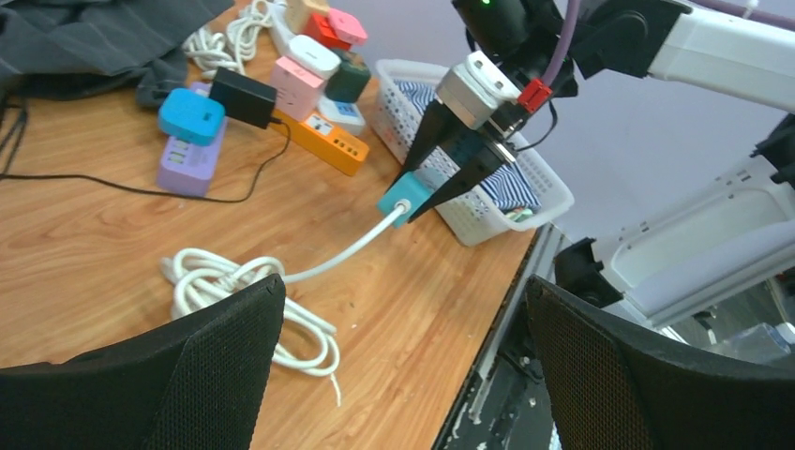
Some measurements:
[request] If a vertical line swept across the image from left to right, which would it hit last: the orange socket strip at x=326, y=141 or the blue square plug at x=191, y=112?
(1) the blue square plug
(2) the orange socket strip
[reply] 2
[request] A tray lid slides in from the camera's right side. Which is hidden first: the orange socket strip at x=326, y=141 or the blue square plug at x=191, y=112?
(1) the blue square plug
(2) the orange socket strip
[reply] 2
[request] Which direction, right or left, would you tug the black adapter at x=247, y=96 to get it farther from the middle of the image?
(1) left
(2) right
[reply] 1
